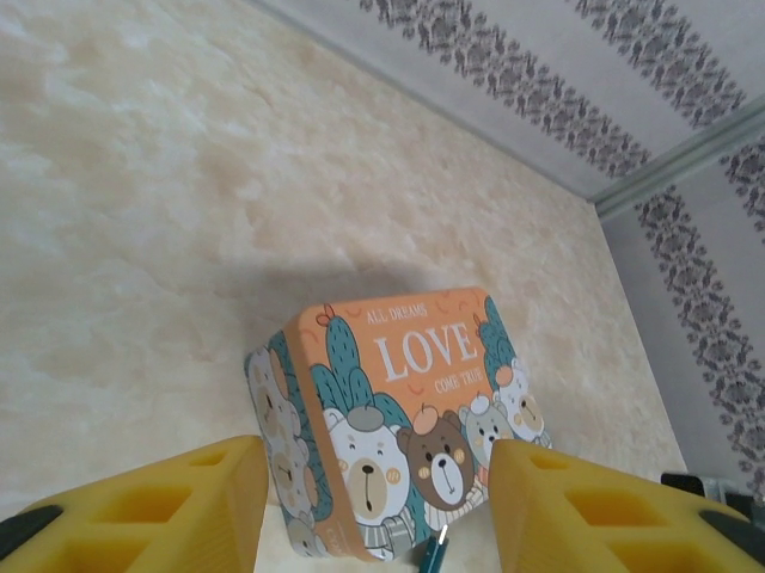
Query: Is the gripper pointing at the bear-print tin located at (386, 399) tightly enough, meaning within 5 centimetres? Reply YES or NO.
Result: NO
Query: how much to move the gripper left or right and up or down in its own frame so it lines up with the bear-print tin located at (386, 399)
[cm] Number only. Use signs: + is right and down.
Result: (0.5, 9.1)
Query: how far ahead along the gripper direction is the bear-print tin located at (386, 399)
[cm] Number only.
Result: 13.2
